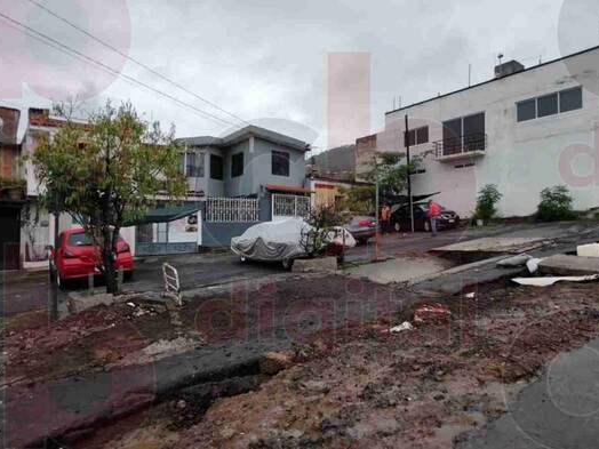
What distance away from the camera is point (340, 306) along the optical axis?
5.90 meters

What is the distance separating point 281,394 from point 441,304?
3.26 m

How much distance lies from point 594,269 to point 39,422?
741 cm

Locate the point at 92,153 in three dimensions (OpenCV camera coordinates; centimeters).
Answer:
(-287, -99, 578)

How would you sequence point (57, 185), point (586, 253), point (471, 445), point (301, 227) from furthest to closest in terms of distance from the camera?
point (301, 227)
point (586, 253)
point (57, 185)
point (471, 445)

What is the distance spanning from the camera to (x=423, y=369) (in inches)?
130

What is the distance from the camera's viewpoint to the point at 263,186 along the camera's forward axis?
19002 millimetres

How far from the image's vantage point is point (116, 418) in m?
3.09

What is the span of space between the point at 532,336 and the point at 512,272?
3.58 m

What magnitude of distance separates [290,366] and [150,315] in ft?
9.33

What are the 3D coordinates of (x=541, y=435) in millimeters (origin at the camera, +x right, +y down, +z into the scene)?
(1452, 1271, 2212)

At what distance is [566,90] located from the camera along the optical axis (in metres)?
17.4

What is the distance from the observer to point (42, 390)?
360cm

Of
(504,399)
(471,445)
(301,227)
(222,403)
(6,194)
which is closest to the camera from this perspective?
(471,445)

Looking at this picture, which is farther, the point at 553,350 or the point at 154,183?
the point at 154,183

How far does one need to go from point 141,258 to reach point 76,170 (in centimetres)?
1026

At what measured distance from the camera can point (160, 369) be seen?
12.8 feet

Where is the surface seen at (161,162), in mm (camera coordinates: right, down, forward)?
(-2085, -947, 6237)

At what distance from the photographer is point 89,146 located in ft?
18.8

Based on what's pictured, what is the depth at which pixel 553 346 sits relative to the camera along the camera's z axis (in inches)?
138

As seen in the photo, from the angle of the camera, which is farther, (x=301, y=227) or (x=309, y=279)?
(x=301, y=227)

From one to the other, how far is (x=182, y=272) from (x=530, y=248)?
9.11m

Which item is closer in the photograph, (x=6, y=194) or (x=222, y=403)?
(x=222, y=403)
